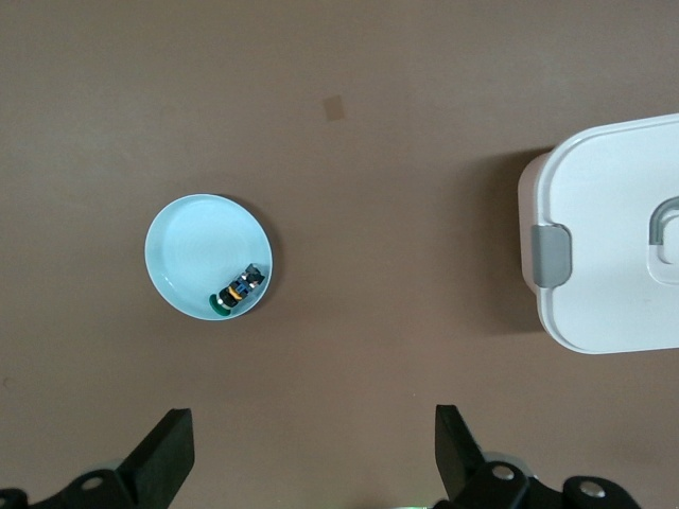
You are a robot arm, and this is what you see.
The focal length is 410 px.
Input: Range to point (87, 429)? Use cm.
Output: 69.1
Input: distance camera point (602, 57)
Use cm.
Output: 50.3
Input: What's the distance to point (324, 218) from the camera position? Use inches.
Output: 22.6
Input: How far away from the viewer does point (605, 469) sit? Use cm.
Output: 64.0
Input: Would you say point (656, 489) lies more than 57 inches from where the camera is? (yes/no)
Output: no
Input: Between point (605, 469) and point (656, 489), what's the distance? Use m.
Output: 0.085
